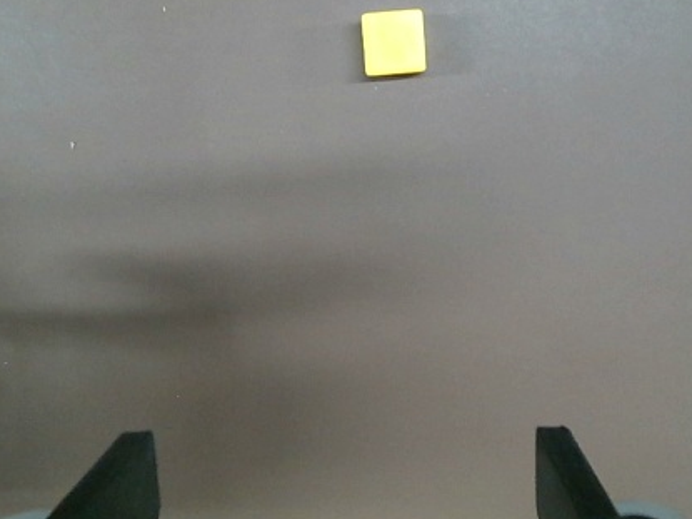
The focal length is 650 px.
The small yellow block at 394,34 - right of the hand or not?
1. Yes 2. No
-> 1
